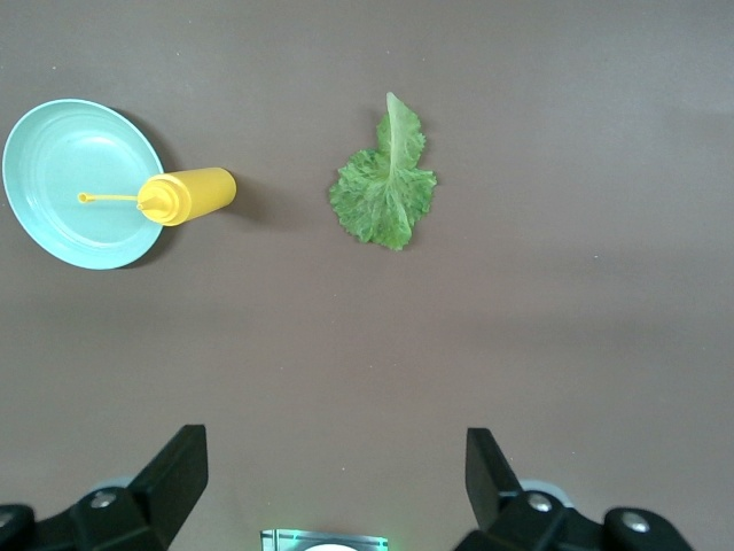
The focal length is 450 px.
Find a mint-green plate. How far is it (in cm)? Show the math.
Pixel: (70, 146)
Opposite edges: (80, 266), (83, 100)
Size in the image = √((83 − 80)² + (266 − 100)²) = 166 px
Physical size ≈ 19.8 cm
Distance from the camera = focal length × physical size ÷ size in the image = 450 × 19.8 ÷ 166 = 53.7 cm
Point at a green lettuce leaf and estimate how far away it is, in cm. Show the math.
Pixel: (381, 195)
Opposite edges: (354, 235), (420, 133)
Size in the image = √((420 − 354)² + (235 − 133)²) = 121 px
Physical size ≈ 14.1 cm
Distance from the camera = focal length × physical size ÷ size in the image = 450 × 14.1 ÷ 121 = 52.4 cm
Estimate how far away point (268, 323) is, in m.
0.587
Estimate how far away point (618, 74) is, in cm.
48.3
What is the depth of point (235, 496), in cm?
66.9
